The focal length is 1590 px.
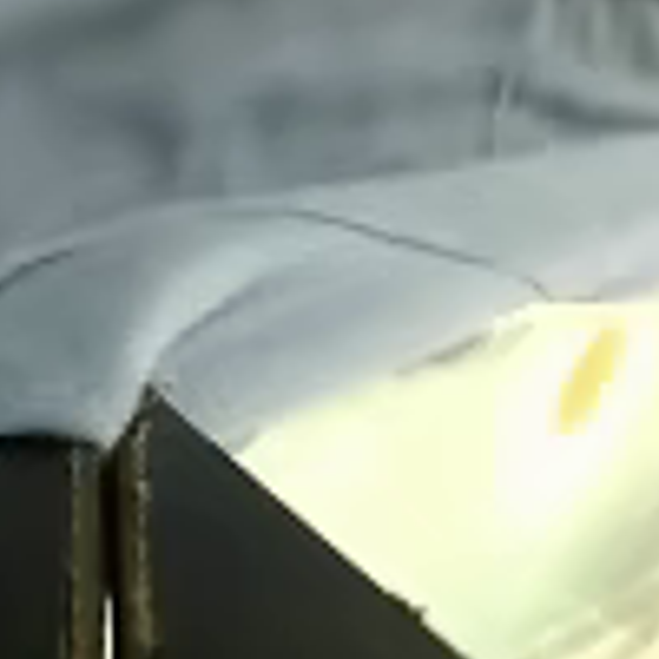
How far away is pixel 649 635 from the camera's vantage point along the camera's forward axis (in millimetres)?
713

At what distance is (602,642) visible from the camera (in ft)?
2.195

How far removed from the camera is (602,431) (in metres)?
0.567

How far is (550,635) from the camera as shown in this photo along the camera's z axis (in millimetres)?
618

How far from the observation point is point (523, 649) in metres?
0.602
